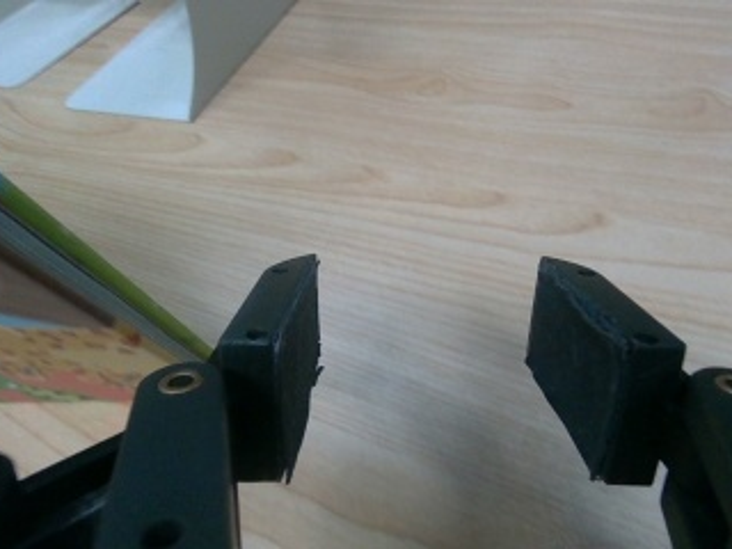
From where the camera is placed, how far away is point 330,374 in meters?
0.14

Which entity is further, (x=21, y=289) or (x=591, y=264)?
(x=591, y=264)

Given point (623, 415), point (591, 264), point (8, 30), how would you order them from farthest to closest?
point (8, 30)
point (591, 264)
point (623, 415)

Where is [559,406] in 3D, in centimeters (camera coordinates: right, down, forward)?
(3.5, 2.4, 8.8)

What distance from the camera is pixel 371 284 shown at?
16.0 cm

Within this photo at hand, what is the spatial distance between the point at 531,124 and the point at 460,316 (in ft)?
0.30

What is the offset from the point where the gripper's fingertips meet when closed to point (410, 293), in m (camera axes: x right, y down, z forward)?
(0.003, 0.000, 0.043)

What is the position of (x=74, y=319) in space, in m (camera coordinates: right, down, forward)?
(-0.061, 0.009, 0.105)

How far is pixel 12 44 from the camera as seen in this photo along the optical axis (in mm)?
310

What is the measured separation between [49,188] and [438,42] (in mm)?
189

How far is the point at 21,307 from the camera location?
0.10 m

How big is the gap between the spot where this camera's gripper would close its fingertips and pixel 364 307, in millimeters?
44

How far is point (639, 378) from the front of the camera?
0.07m

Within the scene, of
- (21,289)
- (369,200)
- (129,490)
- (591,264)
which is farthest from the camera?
(369,200)

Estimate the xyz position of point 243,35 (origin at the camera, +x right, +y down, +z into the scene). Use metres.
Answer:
(-0.061, -0.121, 0.251)

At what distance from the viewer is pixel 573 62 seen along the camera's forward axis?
21.1 cm

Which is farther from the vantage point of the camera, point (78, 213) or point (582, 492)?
point (78, 213)

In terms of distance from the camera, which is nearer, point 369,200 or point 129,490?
point 129,490

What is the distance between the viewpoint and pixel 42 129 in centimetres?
24.7

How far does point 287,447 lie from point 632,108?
18.5cm

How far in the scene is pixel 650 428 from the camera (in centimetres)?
7.1

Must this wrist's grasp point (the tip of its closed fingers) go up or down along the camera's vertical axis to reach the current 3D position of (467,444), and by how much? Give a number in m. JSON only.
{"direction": "down", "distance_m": 0.037}

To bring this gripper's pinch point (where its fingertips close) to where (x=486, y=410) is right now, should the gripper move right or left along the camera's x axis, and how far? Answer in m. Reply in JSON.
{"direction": "right", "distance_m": 0.020}

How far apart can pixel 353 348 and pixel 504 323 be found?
45 mm

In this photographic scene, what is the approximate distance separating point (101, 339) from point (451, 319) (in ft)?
0.30

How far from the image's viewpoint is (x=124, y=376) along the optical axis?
116 mm

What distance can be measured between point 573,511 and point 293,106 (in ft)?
0.62
